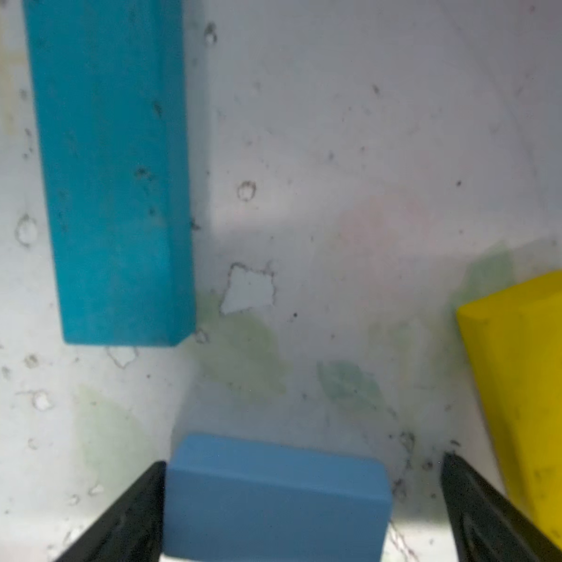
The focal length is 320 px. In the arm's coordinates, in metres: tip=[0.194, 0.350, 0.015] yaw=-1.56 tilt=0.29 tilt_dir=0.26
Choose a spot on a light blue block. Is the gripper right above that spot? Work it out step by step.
Light blue block: at (272, 501)
Where the gripper would land: (310, 468)
Offset right in the image ~ -0.009 m
Offset up in the image ~ 0.001 m
Image right, in the arm's axes = (cos(yaw), sin(yaw)) = (cos(-1.56), sin(-1.56)) = (0.011, -1.000)
Image up, in the arm's axes = (-sin(yaw), cos(yaw)) = (1.000, 0.011)
Move = offset right * image right + offset up * image up = -0.009 * (0.011, -1.000) + 0.001 * (1.000, 0.011) = (0.001, 0.009) m
Target = tip + move = (0.194, 0.350) + (0.001, 0.009) = (0.195, 0.359) m
Length of the move = sqrt(0.001**2 + 0.009**2) = 0.009 m
Lined up (within 0.02 m)? 0.009 < 0.02, so yes
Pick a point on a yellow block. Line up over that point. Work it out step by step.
Yellow block: at (559, 413)
Where the gripper would land: (310, 468)
Offset right in the image ~ 0.059 m
Offset up in the image ~ 0.026 m
Image right, in the arm's axes = (cos(yaw), sin(yaw)) = (cos(-1.56), sin(-1.56)) = (0.011, -1.000)
Image up, in the arm's axes = (-sin(yaw), cos(yaw)) = (1.000, 0.011)
Move = offset right * image right + offset up * image up = 0.059 * (0.011, -1.000) + 0.026 * (1.000, 0.011) = (0.027, -0.059) m
Target = tip + move = (0.194, 0.350) + (0.027, -0.059) = (0.221, 0.291) m
Length of the move = sqrt(0.027**2 + (-0.059)**2) = 0.065 m
Lined up before moving (within 0.02 m)? 0.065 >= 0.02, so no
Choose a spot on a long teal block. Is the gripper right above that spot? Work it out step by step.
Long teal block: at (116, 170)
Where the gripper would land: (310, 468)
Offset right in the image ~ -0.042 m
Offset up in the image ~ 0.077 m
Image right, in the arm's axes = (cos(yaw), sin(yaw)) = (cos(-1.56), sin(-1.56)) = (0.011, -1.000)
Image up, in the arm's axes = (-sin(yaw), cos(yaw)) = (1.000, 0.011)
Move = offset right * image right + offset up * image up = -0.042 * (0.011, -1.000) + 0.077 * (1.000, 0.011) = (0.077, 0.043) m
Target = tip + move = (0.194, 0.350) + (0.077, 0.043) = (0.271, 0.393) m
Length of the move = sqrt(0.077**2 + 0.043**2) = 0.088 m
Lined up (within 0.02 m)? 0.088 >= 0.02, so no
